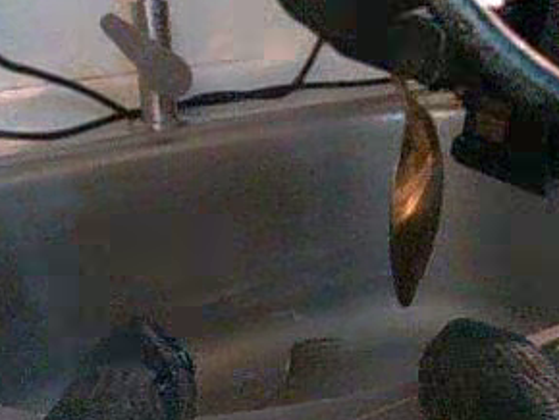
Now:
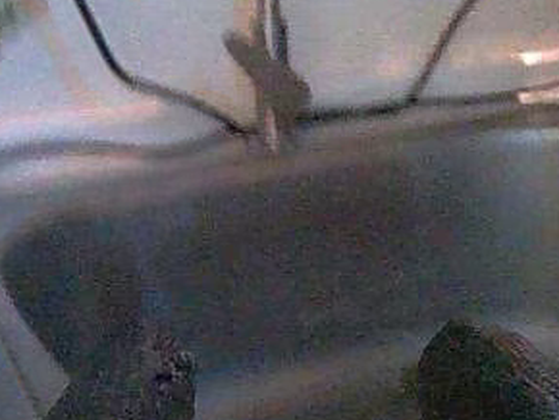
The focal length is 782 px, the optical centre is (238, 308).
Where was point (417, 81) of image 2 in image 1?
[302, 66]
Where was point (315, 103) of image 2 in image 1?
[199, 85]
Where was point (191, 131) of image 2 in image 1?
[74, 116]
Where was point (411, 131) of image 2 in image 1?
[301, 115]
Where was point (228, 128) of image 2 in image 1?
[112, 112]
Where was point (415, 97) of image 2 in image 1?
[300, 81]
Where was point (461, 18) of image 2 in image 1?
hidden
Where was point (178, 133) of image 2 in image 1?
[60, 118]
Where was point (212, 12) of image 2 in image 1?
out of view
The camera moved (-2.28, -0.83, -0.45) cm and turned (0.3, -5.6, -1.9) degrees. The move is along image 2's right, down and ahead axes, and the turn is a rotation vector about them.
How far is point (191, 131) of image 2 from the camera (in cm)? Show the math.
Same point in image 1: (74, 116)
Lens distortion: small
Corrected for the turn = (74, 116) rotated by (-0.3, 5.6, 1.9) degrees = (159, 119)
Disparity in x = 159 - 191 = -32 px
Pixels from centre = 159 - 238 = -79 px
Depth = (focal length × move right - pixels from centre × move ahead) / disparity = (782 × (-2.28) - (-79) × (-0.45)) / (-32) = (-1782.96 - 35.55) / (-32) = -1818.51 / (-32) = 56.8 cm
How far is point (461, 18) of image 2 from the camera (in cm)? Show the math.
Same point in image 1: hidden, so can't triangulate
Depth ≈ 66.8 cm
